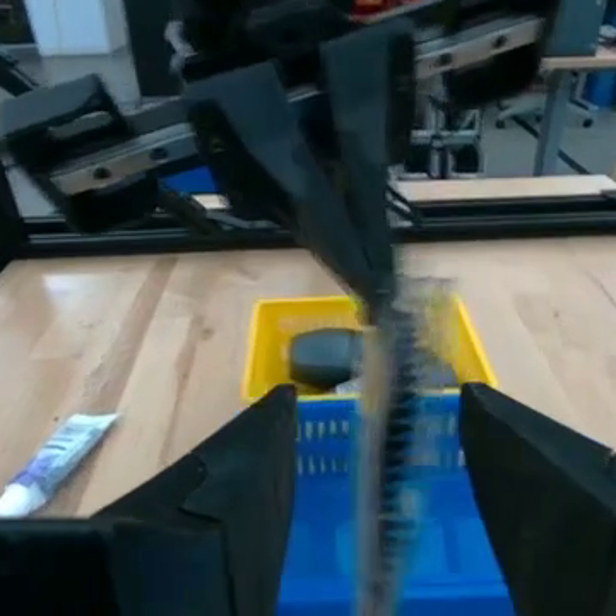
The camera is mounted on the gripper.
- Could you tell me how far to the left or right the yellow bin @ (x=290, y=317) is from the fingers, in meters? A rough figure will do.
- left by 0.04 m
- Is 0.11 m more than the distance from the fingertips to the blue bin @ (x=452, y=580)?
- no
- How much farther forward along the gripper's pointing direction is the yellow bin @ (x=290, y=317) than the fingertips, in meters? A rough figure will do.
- 0.28 m
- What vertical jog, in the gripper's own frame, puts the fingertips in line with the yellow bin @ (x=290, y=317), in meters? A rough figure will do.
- down by 0.09 m
